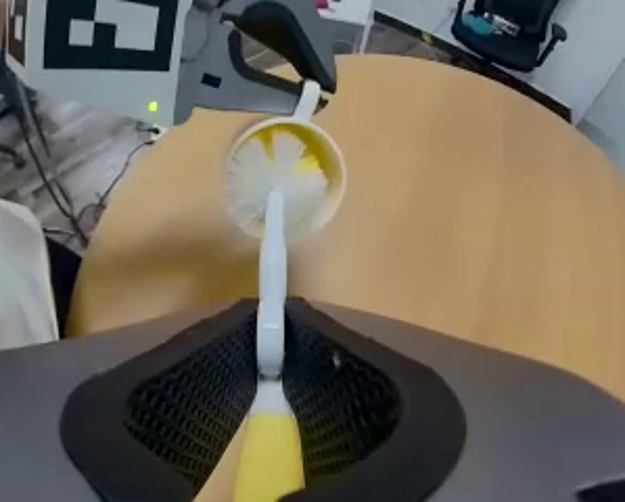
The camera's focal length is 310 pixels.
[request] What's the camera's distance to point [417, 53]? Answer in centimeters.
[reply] ~194.4 cm.
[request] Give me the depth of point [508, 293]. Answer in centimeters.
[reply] ~39.1 cm.
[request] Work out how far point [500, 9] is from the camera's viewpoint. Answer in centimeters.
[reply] ~141.6 cm.
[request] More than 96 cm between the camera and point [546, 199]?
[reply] No.
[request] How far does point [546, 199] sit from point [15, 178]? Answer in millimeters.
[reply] ~1865 mm.
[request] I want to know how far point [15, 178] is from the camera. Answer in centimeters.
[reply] ~107.9 cm.
